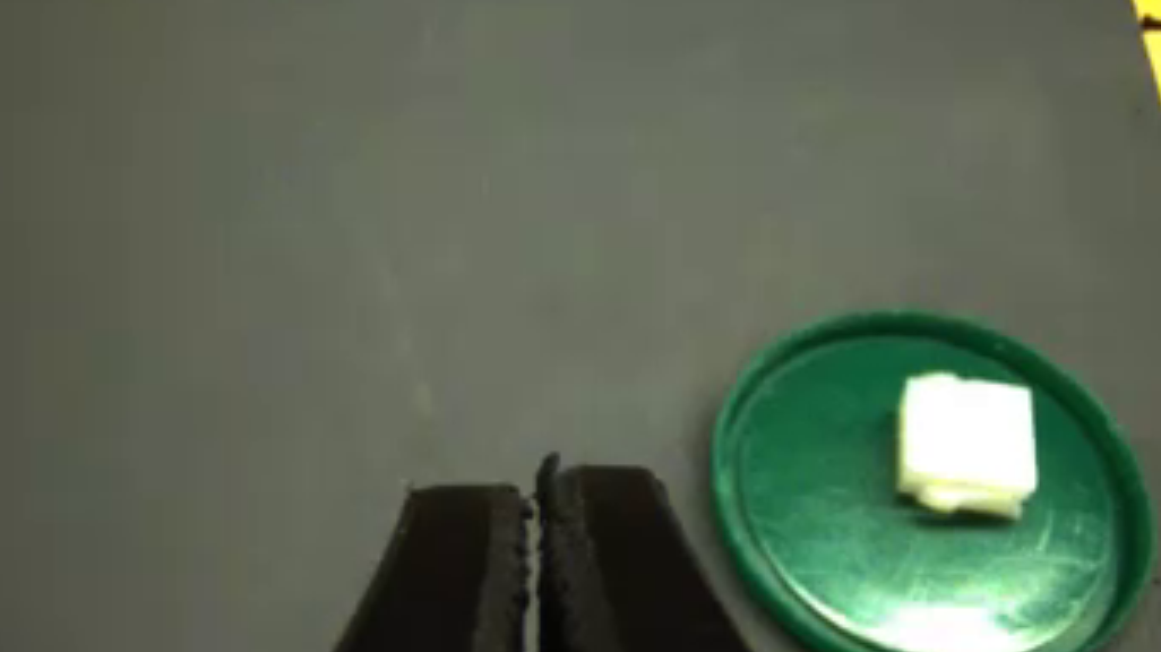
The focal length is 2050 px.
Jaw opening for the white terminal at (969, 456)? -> That'd be about 0.9 in.
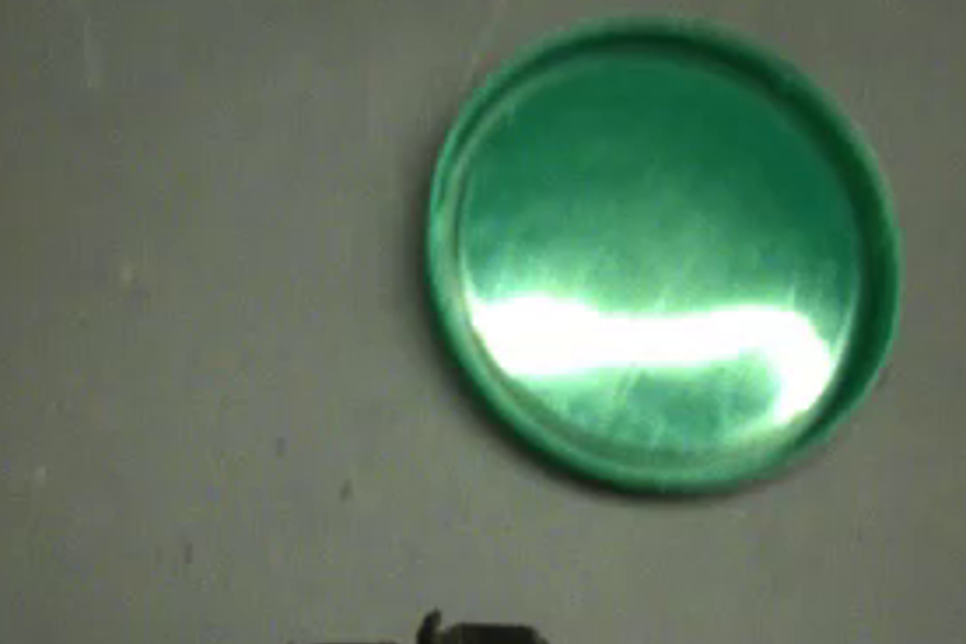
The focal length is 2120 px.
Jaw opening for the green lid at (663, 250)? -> That'd be about 3.3 in.
